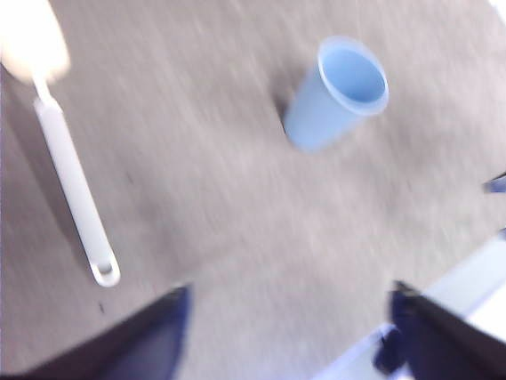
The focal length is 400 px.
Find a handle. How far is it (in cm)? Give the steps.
Position in the image: (101, 258)
Edge pixels: (43, 97), (111, 285)
Apparent size = sqrt((111 - 43)^2 + (285 - 97)^2) = 200 px
True size ≈ 17.2 cm
Depth = focal length * true size / apparent size = 400 * 17.2 / 200 = 34.4 cm
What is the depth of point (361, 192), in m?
0.499
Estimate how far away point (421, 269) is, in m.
0.495
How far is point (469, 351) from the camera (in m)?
0.087
